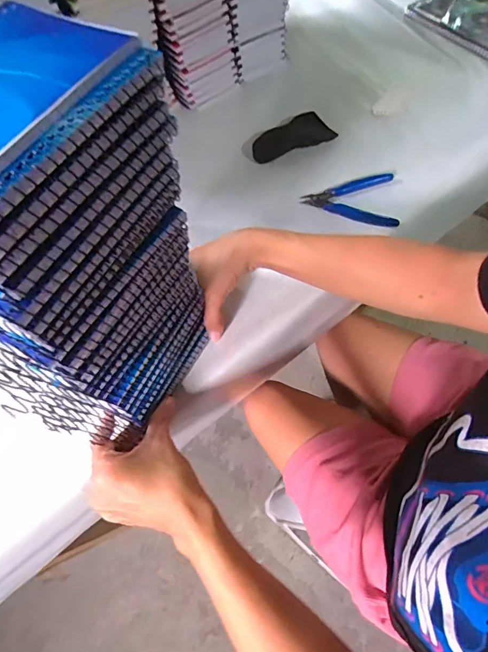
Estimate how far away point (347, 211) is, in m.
0.505
